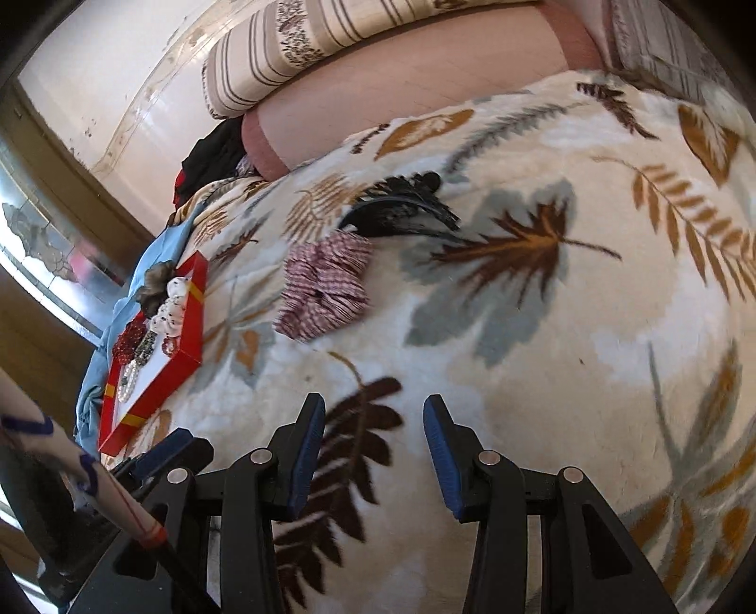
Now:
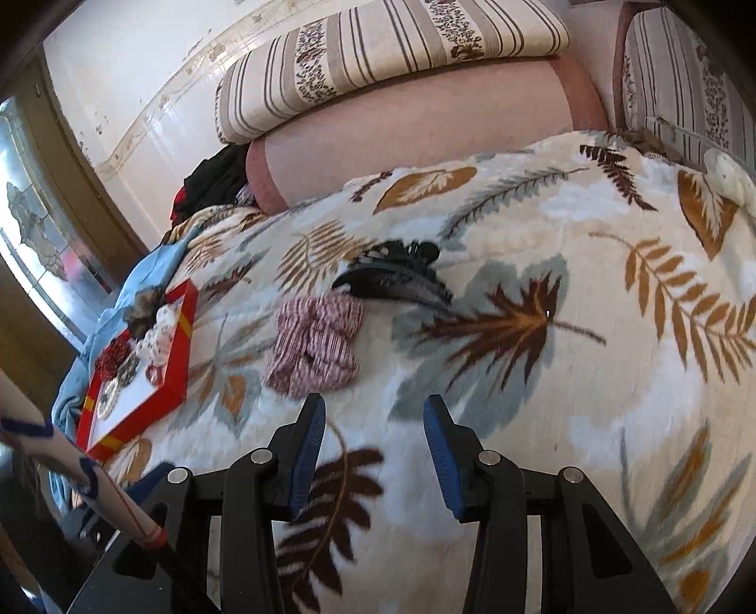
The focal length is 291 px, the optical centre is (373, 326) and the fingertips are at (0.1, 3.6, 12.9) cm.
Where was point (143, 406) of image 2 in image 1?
[160, 378]
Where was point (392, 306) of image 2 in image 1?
[400, 240]
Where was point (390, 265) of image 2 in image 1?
[393, 197]
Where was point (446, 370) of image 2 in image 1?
[459, 294]
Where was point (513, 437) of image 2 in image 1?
[535, 353]
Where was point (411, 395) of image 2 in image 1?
[426, 319]
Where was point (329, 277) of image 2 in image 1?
[334, 223]
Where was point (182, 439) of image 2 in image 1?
[200, 402]
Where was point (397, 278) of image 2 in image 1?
[401, 212]
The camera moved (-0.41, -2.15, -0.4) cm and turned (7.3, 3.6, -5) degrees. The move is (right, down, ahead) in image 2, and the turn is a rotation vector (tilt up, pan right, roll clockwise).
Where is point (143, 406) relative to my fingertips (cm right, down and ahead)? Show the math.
Match in image 1: (160, 378)
Lens distortion: too large to triangulate
Estimated depth: about 22.2 cm
Right of the camera: about -23.7 cm
Down from the camera: about 8.3 cm
Offset = (right, down, depth) - fingertips = (-23.7, 8.3, 22.2) - (0.1, 3.6, 12.9) = (-23.8, 4.7, 9.3) cm
Between the fingers? no
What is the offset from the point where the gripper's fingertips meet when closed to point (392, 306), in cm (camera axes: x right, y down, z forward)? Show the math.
Match in image 1: (400, 240)
Lens distortion: too large to triangulate
Estimated depth: about 23.4 cm
Right of the camera = (x - centre x) * depth / focal length = (392 - 373) * 23.4 / 291 = 1.5 cm
Down from the camera = (y - centre y) * depth / focal length = (306 - 326) * 23.4 / 291 = -1.6 cm
Offset = (right, down, depth) - fingertips = (1.5, -1.6, 23.4) - (0.1, 3.6, 12.9) = (1.4, -5.2, 10.5) cm
Between the fingers? no
